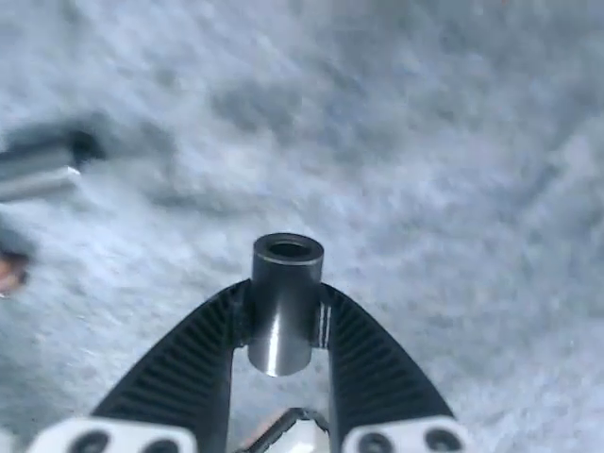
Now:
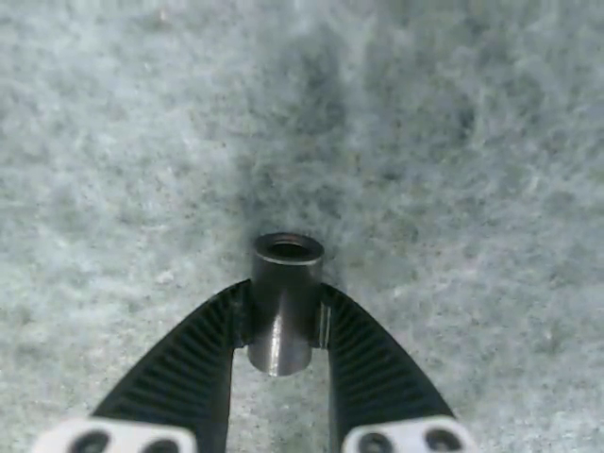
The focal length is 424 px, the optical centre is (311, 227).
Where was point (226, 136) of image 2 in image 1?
[449, 191]
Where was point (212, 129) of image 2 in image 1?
[443, 185]
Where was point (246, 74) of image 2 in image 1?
[485, 160]
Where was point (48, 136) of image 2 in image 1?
[330, 160]
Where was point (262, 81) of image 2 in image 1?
[492, 167]
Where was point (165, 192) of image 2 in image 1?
[388, 215]
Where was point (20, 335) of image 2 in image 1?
[221, 281]
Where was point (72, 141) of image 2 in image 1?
[345, 168]
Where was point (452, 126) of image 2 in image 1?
[588, 222]
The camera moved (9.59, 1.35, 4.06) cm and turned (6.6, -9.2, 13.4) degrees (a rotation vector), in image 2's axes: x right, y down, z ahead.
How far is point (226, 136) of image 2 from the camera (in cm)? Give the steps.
In image 1: (449, 191)
Lens distortion: small
With the camera's turn undone = (449, 191) rotated by (-6.6, 9.2, -13.4) degrees = (520, 198)
Parallax in x = 520 − 226 = 294 px
Pixels from centre = 520 − 311 = 209 px
Depth = (focal length × move right − pixels from centre × move ahead) ÷ parallax = (424 × 9.59 − 209 × 4.06) ÷ 294 = (4066.16 − 848.54) ÷ 294 = 3217.62 ÷ 294 = 10.9 cm
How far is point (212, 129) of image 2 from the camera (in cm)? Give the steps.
In image 1: (443, 185)
Lens distortion: small
With the camera's turn undone = (443, 185) rotated by (-6.6, 9.2, -13.4) degrees = (511, 193)
Parallax in x = 511 − 212 = 299 px
Pixels from centre = 511 − 311 = 200 px
Depth = (focal length × move right − pixels from centre × move ahead) ÷ parallax = (424 × 9.59 − 200 × 4.06) ÷ 299 = (4066.16 − 812) ÷ 299 = 3254.16 ÷ 299 = 10.9 cm
